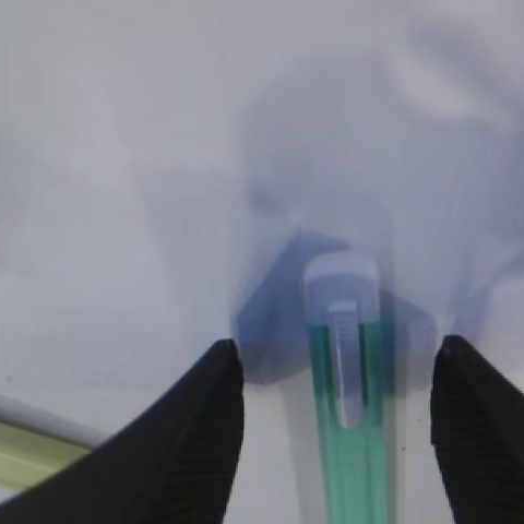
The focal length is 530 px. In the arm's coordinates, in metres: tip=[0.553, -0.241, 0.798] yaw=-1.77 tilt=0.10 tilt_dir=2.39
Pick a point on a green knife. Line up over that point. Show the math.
Green knife: pixel (347, 437)
Where the gripper would land: (333, 354)
Offset right in the picture ≈ 0.003 m
Offset up in the picture ≈ -0.015 m
Picture right, in the arm's axes = (cos(yaw), sin(yaw)) = (cos(-1.77), sin(-1.77)) = (-0.198, -0.980)
Picture up, in the arm's axes = (-sin(yaw), cos(yaw)) = (0.980, -0.198)
Move = offset right × picture right + offset up × picture up = 0.003 × (-0.198, -0.980) + (-0.015) × (0.980, -0.198) = (-0.015, 0.000) m
Target = tip + move = (0.553, -0.241) + (-0.015, 0.000) = (0.538, -0.241) m
Distance to move = √((-0.015)² + 0.000²) = 0.015 m
Lined up already (within 0.02 m)? 0.015 < 0.02, so yes
